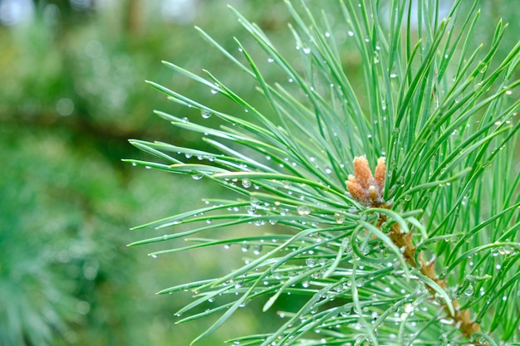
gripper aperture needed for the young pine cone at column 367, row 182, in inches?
The young pine cone at column 367, row 182: about 0.4 inches.
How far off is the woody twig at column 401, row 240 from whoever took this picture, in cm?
Depth: 25.9 centimeters.
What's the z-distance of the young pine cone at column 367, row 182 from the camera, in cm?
About 25.6 centimeters from the camera.
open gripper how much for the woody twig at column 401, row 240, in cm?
Something like 0.6 centimeters.
